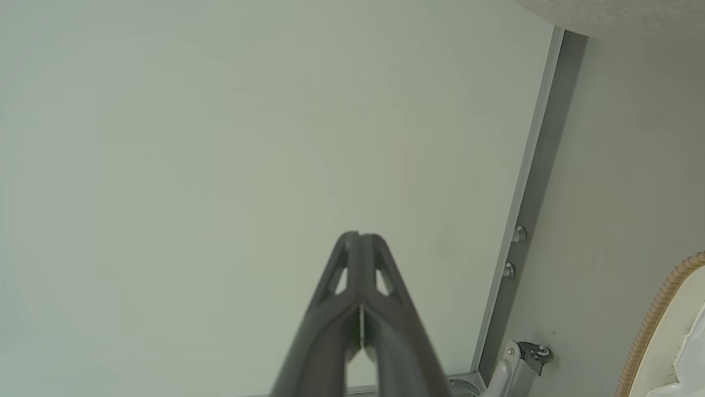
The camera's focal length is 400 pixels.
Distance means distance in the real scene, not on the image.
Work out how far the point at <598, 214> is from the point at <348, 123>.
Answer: Roughly 437 millimetres in a straight line.
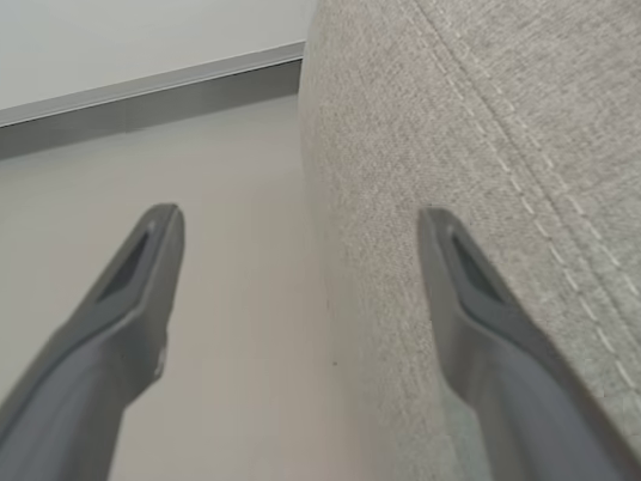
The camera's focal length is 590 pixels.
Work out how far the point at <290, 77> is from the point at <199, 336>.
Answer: Roughly 319 millimetres in a straight line.
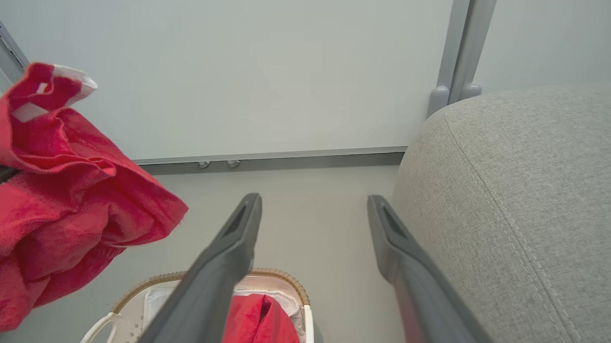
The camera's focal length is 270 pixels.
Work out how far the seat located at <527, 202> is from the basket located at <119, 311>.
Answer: Roughly 508 millimetres in a straight line.
